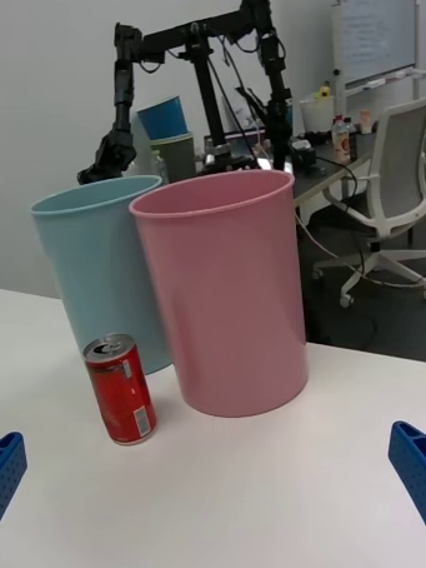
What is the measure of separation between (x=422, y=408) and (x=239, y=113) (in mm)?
2476

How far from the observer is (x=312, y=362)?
0.576 metres

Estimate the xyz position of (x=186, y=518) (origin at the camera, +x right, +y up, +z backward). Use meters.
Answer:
(-0.021, -0.192, -0.393)

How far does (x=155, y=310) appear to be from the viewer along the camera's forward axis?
593 mm

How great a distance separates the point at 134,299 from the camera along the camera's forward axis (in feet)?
1.884

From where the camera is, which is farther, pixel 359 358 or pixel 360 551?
pixel 359 358

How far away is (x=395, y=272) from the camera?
254.4 cm

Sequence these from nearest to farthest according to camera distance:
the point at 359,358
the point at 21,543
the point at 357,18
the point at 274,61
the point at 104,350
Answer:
the point at 21,543
the point at 104,350
the point at 359,358
the point at 274,61
the point at 357,18

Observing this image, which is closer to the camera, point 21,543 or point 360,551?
point 360,551

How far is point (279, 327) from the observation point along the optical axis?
1.565 ft

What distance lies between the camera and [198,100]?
2550mm

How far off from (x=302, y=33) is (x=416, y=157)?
148.0 cm

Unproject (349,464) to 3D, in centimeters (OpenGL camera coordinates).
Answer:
(11.7, -15.6, -41.8)

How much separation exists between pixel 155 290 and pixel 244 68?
261.3cm

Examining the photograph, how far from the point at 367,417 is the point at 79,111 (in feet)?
6.007

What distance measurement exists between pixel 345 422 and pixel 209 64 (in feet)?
2.835

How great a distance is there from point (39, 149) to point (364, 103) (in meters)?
2.758

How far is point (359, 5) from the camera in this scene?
3333mm

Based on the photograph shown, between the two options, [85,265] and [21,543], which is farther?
[85,265]

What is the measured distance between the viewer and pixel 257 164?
1.096m

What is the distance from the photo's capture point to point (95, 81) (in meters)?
2.015

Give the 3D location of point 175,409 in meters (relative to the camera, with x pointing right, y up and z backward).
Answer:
(-0.041, -0.139, -0.537)

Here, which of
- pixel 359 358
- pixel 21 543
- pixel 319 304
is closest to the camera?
pixel 21 543
